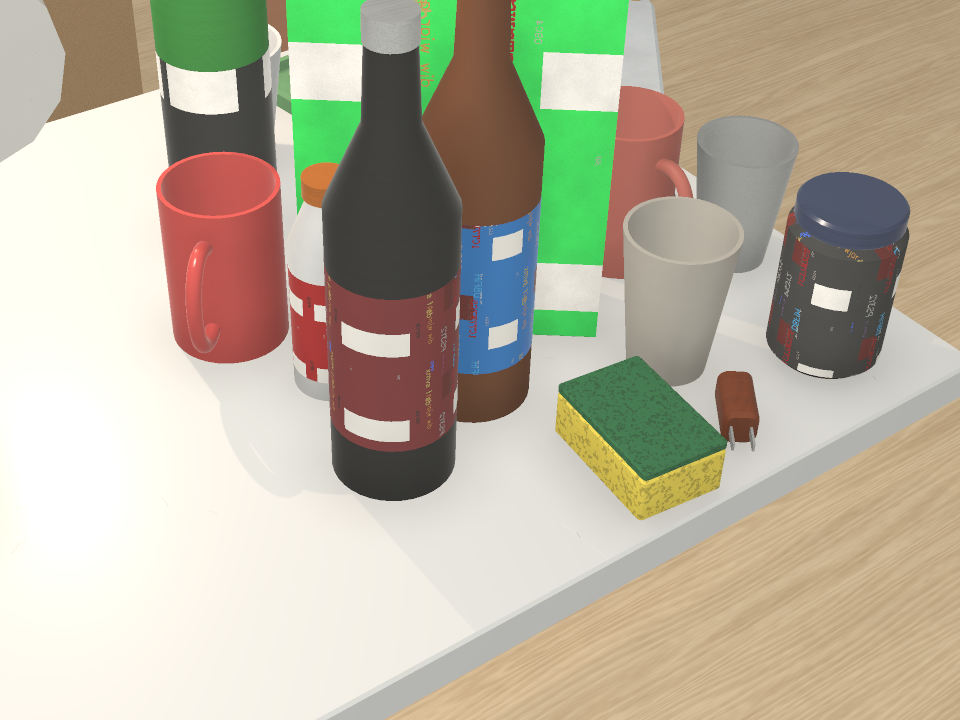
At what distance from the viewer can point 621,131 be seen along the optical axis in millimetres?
1110

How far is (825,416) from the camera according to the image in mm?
992

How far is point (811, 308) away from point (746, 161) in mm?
170

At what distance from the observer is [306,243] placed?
921 mm

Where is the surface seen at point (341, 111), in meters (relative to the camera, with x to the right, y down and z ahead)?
(-0.085, -0.152, 0.943)

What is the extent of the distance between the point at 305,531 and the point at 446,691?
108.5 cm

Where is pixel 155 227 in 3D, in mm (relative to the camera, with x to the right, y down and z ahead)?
(-239, -98, 1135)

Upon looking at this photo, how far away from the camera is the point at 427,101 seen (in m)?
0.937

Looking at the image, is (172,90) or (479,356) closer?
(479,356)

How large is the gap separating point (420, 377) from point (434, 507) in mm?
94

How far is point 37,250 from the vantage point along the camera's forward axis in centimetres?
110.8

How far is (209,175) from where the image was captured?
3.311ft

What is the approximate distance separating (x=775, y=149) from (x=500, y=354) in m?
0.288

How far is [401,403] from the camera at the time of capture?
87.2 centimetres

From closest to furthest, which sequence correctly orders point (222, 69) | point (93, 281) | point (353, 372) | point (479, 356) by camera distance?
point (353, 372) → point (479, 356) → point (222, 69) → point (93, 281)

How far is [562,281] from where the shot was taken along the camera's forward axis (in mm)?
1020

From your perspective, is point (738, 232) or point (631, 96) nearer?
point (738, 232)

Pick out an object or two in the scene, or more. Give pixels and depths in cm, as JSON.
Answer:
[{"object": "bottle", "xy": [392, 278], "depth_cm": 81.7}, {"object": "mug", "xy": [224, 256], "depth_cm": 96.2}]
